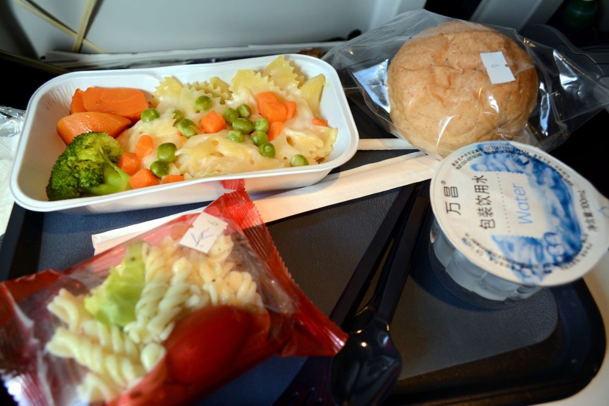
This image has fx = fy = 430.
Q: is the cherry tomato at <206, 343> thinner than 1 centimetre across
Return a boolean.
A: false
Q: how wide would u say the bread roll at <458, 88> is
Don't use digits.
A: seven centimetres
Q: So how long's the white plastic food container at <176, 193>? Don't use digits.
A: seventeen centimetres
